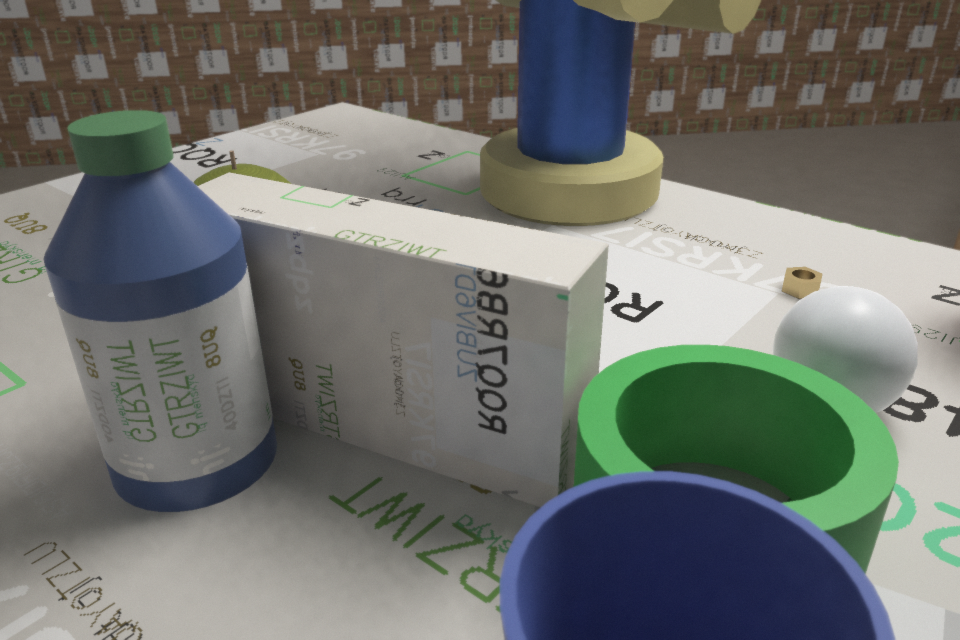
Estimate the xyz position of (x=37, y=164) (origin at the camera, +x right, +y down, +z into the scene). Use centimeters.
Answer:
(-157.3, -55.3, 283.7)

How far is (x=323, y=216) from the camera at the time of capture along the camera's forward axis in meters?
0.30

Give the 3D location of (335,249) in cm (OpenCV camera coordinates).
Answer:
(-5.2, -2.6, 28.9)

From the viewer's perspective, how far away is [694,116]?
10.102 feet

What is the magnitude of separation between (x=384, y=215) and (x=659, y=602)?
0.587 feet

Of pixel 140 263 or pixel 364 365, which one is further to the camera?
pixel 364 365

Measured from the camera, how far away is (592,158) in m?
0.54

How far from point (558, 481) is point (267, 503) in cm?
11.2

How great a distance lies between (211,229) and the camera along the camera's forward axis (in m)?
0.27

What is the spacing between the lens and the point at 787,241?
0.51m

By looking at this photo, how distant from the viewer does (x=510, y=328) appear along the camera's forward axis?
0.884 ft

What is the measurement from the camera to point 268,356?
33.4 cm

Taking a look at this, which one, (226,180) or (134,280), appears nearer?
(134,280)

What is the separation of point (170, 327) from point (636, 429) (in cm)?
17.1

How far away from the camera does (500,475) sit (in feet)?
1.00

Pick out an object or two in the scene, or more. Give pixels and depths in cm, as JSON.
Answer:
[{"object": "nut", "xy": [801, 281], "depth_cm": 44.1}, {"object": "ball", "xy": [852, 342], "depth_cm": 31.6}]

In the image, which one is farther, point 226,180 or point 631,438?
point 226,180

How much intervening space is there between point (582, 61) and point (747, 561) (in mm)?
400
